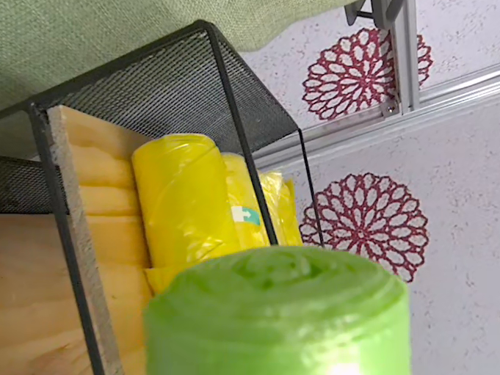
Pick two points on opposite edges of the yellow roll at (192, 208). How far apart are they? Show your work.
Real size ≈ 4.5 cm
Endpoints: (143, 218), (227, 202)
Size in pixels = √((227 − 143)² + (218 − 202)²) = 86 px
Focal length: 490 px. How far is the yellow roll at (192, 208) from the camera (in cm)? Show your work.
Depth = focal length × real size ÷ size in pixels = 490 × 4.5 ÷ 86 = 25.6 cm
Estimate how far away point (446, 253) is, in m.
0.74
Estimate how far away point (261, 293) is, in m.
0.07
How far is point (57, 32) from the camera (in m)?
0.26
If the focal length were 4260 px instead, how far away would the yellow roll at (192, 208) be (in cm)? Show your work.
Depth = focal length × real size ÷ size in pixels = 4260 × 4.5 ÷ 86 = 222.9 cm
